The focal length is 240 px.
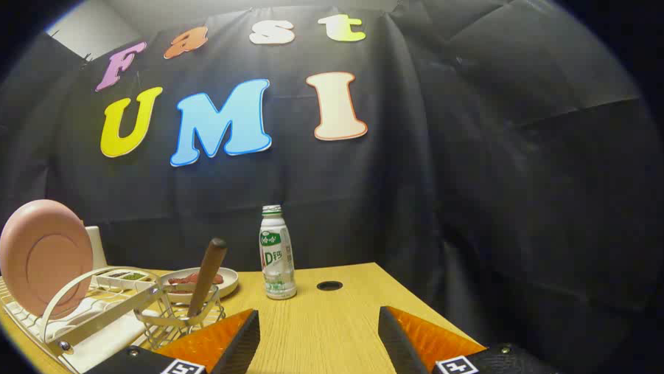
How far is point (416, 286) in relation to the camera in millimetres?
644

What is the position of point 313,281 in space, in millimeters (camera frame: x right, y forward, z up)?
(-39, 485, -233)

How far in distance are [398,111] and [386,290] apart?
612mm

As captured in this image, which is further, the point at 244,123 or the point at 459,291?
the point at 244,123

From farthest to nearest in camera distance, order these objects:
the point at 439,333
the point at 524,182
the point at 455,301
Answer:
1. the point at 455,301
2. the point at 524,182
3. the point at 439,333

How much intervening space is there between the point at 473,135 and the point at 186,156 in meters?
0.87

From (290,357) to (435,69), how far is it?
92.0cm

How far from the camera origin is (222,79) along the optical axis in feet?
2.44

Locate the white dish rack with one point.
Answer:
[90,311]

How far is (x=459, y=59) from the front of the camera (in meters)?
0.60

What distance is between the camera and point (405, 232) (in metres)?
0.68

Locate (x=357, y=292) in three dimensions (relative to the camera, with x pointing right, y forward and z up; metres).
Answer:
(0.049, 0.402, -0.220)

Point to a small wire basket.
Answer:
[183,318]

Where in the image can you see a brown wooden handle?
(207, 275)

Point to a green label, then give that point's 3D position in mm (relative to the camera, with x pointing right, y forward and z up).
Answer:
(277, 254), at (-95, 397, -132)

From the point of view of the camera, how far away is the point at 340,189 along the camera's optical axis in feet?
2.24

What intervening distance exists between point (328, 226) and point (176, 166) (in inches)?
21.11

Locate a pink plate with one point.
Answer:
[46, 257]

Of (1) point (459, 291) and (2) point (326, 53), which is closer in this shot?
(1) point (459, 291)

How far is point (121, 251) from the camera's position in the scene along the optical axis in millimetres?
572

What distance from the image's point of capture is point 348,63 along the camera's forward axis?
0.78m

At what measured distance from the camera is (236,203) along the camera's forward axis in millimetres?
653
